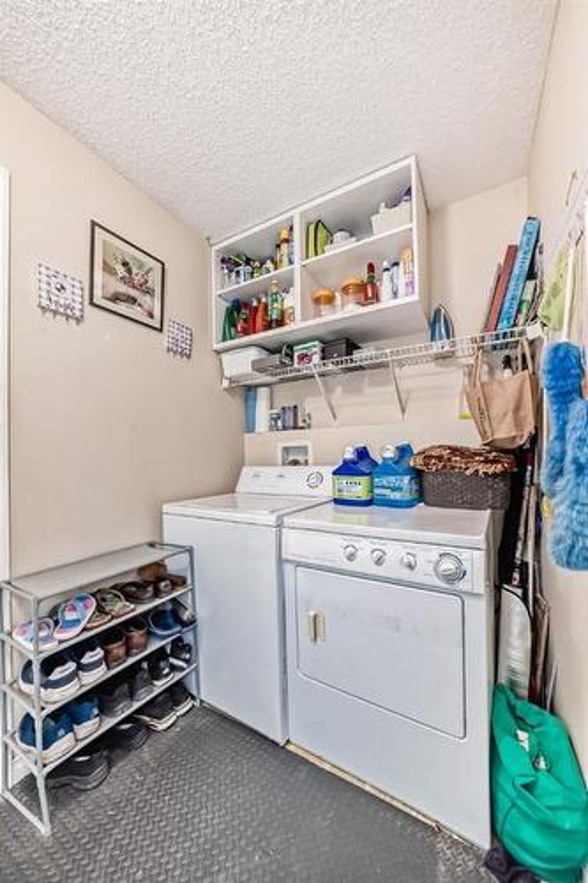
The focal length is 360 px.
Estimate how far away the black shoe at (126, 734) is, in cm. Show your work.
Edge pixels: (109, 734), (148, 734)
Real size across the view ≈ 15.1 cm
Size in pixels = 148 − 109 = 39 px
Distance from the camera = focal length × real size / size in pixels = 360 × 15.1 / 39 = 139.4 cm
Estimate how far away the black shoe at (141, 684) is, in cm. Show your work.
Edge pixels: (140, 663), (146, 698)
Real size across the view ≈ 14.6 cm
Size in pixels = √((146 − 140)² + (698 − 663)²) = 36 px
Distance from the camera = focal length × real size / size in pixels = 360 × 14.6 / 36 = 146.0 cm
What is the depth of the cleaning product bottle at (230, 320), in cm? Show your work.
Edge pixels: (232, 300), (229, 340)
Real size across the view ≈ 24.9 cm
Size in pixels = √((232 − 229)² + (340 − 300)²) = 40 px
Distance from the camera = focal length × real size / size in pixels = 360 × 24.9 / 40 = 224.1 cm
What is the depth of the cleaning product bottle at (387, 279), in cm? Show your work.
Edge pixels: (387, 261), (387, 302)
Real size across the view ≈ 19.5 cm
Size in pixels = 302 − 261 = 41 px
Distance from the camera = focal length × real size / size in pixels = 360 × 19.5 / 41 = 171.2 cm
